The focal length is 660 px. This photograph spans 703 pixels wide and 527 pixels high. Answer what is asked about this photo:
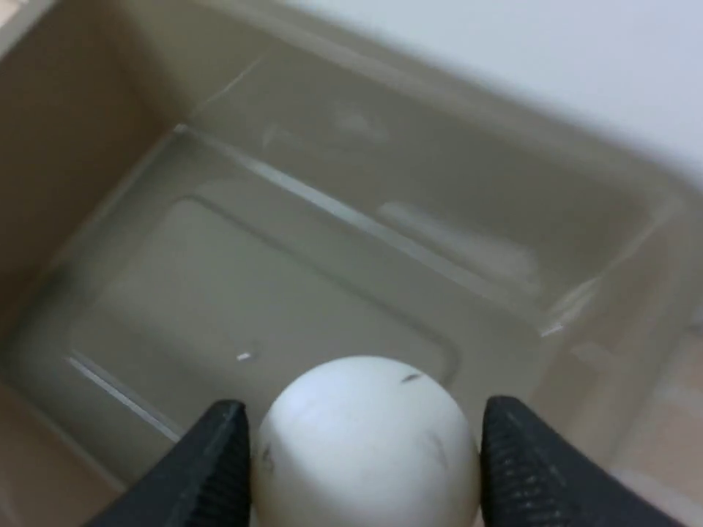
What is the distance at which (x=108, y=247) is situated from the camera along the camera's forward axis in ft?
1.13

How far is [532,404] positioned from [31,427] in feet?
0.74

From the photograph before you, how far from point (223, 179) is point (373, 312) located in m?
0.11

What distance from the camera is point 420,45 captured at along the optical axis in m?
0.25

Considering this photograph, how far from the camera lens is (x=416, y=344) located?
299mm

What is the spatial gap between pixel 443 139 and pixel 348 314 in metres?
0.10

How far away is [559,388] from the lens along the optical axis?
26.4 cm

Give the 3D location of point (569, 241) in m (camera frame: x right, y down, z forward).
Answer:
(0.083, -0.008, 0.254)

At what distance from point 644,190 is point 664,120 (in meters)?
0.02

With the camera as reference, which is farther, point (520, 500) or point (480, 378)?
point (480, 378)

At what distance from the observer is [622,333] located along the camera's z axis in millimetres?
221

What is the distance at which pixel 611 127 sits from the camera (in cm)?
22.6

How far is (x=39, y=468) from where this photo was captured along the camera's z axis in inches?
10.65

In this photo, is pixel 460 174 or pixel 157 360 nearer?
pixel 460 174

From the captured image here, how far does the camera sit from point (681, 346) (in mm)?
196

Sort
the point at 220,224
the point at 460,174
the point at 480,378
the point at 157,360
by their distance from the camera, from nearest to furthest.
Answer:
the point at 460,174 → the point at 480,378 → the point at 157,360 → the point at 220,224

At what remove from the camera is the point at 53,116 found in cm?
31.6

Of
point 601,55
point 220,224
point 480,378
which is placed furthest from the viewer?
point 220,224

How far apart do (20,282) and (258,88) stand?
0.16m

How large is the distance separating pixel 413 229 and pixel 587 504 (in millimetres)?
238

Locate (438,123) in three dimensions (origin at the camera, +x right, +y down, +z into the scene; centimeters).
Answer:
(3.2, -5.2, 25.0)

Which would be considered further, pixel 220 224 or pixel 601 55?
pixel 220 224

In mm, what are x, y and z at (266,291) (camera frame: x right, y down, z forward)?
(-41, 14, 321)
